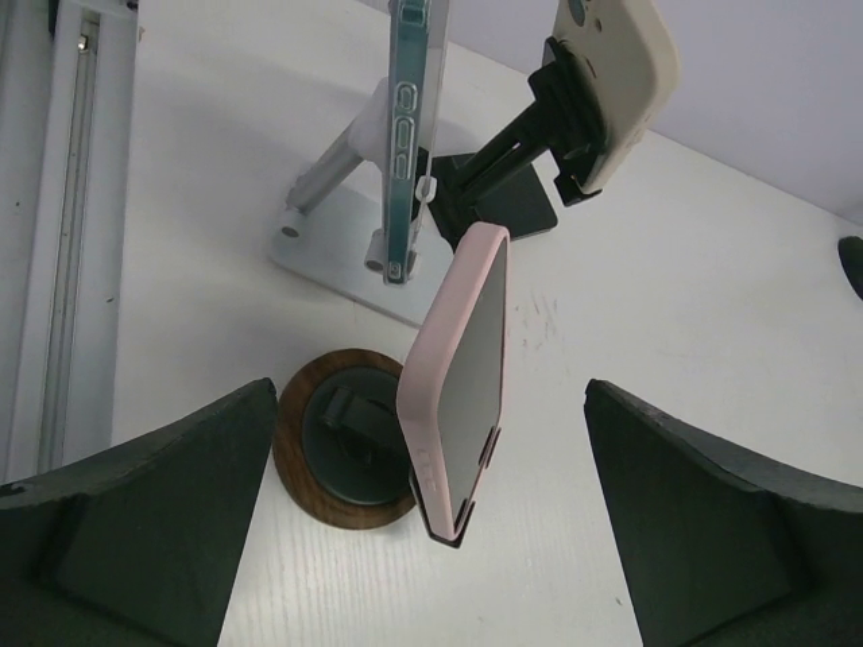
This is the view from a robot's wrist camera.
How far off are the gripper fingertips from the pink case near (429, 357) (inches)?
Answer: 0.4 in in a straight line.
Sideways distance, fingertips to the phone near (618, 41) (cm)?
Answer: Maybe 7.8 cm to the right.
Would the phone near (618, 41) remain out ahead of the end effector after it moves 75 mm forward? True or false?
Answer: True
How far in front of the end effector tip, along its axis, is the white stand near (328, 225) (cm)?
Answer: I'd say 15.8 cm.
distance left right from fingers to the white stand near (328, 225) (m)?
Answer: It comes to 0.060 m to the left.
